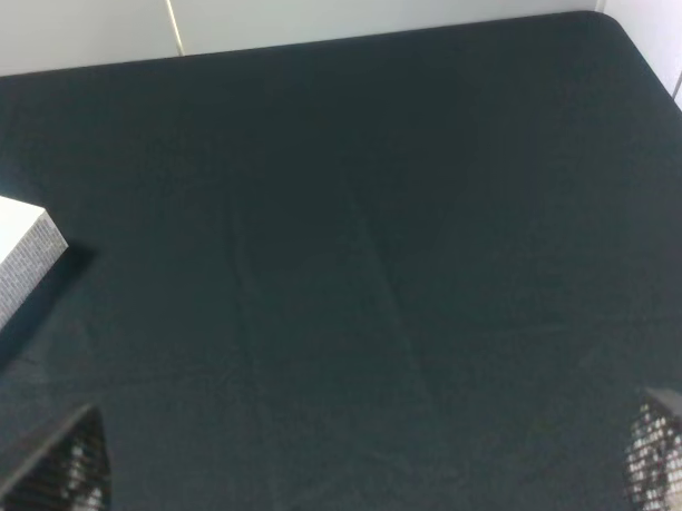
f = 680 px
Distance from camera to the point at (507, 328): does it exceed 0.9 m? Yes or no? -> No
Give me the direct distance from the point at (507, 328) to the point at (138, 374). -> Approximately 0.236 m.
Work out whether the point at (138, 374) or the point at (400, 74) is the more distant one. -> The point at (400, 74), by depth.
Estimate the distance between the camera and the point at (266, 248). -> The camera is 0.496 m from the point at (266, 248).
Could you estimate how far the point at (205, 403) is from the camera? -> Close to 0.411 m.
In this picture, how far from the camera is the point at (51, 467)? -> The point at (51, 467) sits about 0.091 m away.
